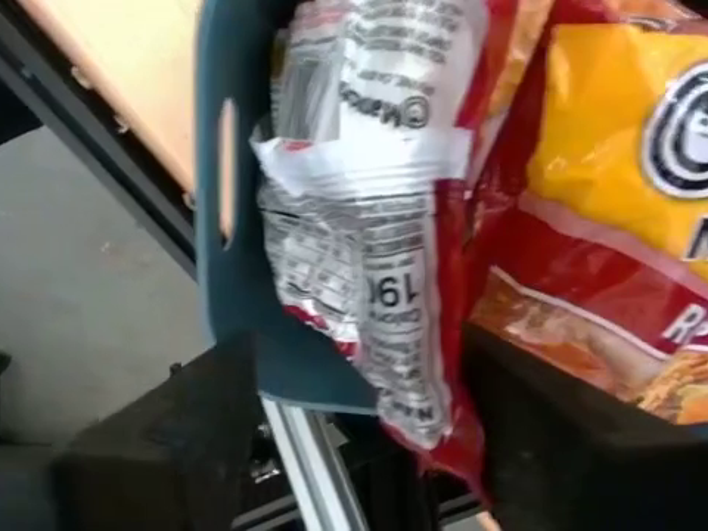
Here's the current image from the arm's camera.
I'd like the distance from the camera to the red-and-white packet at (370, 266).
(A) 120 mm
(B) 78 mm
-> (B)
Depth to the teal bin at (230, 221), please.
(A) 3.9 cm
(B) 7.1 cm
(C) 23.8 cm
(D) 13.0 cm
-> (D)
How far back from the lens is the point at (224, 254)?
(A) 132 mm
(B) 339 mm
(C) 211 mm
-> (A)
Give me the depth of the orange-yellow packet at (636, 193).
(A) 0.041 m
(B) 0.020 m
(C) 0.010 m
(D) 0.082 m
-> (D)
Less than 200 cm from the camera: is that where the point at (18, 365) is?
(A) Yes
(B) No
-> (A)
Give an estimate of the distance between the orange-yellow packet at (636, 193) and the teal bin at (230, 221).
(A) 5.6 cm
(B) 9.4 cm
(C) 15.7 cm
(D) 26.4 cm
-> (B)
